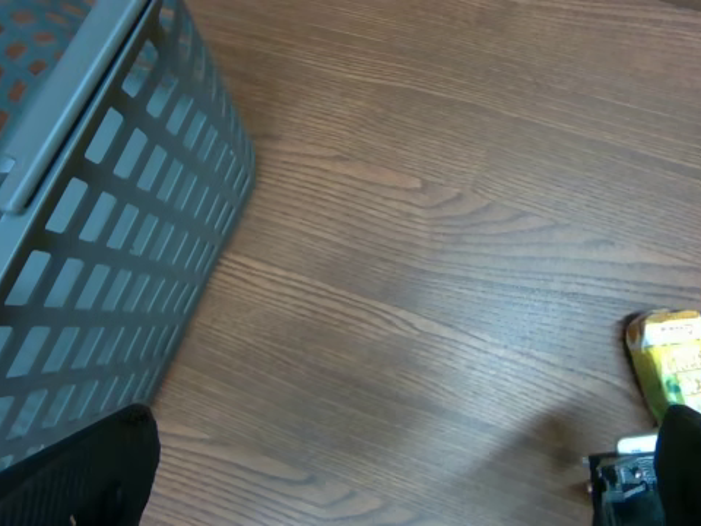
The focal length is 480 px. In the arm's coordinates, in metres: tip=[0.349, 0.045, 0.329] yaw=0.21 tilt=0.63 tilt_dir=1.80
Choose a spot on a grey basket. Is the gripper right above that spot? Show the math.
Grey basket: pixel (135, 203)
Where the gripper would land: (400, 368)
Gap right in the picture ≈ -0.147 m
Gap up in the picture ≈ 0.095 m
Picture right, in the arm's axes = (cos(yaw), sin(yaw)) = (cos(0.21), sin(0.21)) = (0.978, 0.208)
Picture up, in the arm's axes = (-sin(yaw), cos(yaw)) = (-0.208, 0.978)
Move = gap right · picture right + gap up · picture up = -0.147 · (0.978, 0.208) + 0.095 · (-0.208, 0.978) = (-0.164, 0.062) m
Goal = tip + move = (0.349, 0.045) + (-0.164, 0.062) = (0.185, 0.107) m
Length of the move = √((-0.164)² + 0.062²) = 0.175 m
Lined up (within 0.02 m)? 0.175 ≥ 0.02, so no
